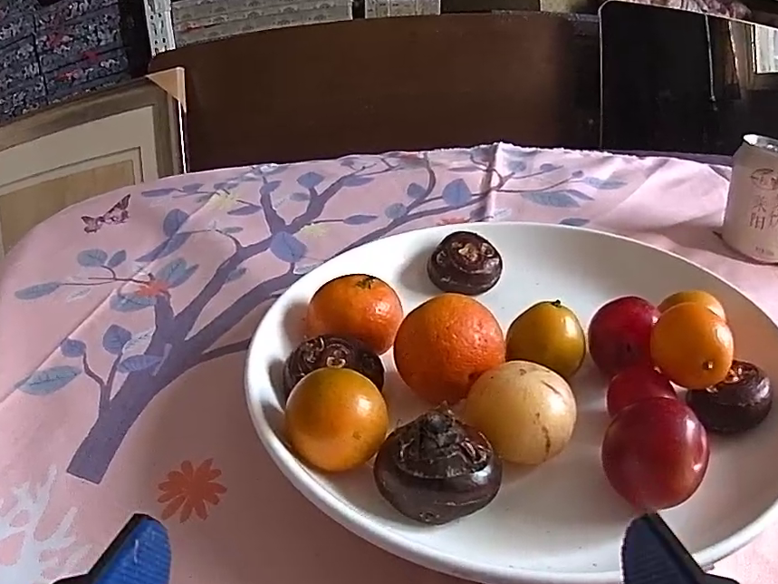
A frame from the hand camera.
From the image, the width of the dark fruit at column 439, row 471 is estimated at 4.1 cm.
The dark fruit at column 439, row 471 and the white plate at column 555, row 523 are 4.9 cm apart.
